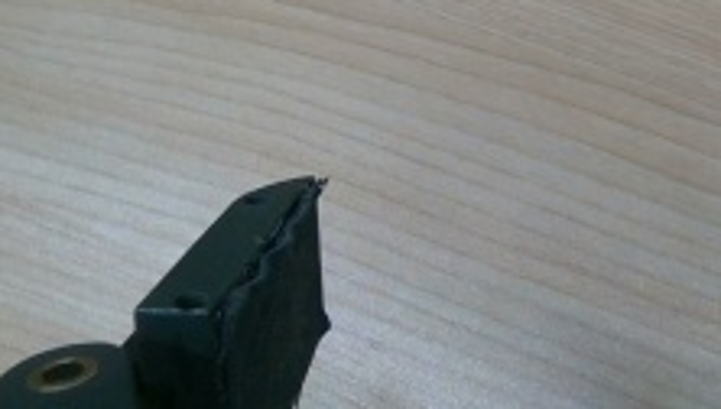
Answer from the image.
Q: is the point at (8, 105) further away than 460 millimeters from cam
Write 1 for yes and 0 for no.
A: 0
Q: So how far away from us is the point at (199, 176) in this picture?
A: Depth: 166 millimeters.
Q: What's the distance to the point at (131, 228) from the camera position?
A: The depth is 162 millimeters.
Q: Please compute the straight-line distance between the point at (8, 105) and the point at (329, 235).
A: approx 89 millimeters
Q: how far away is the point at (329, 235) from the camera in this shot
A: I'd estimate 154 millimeters.
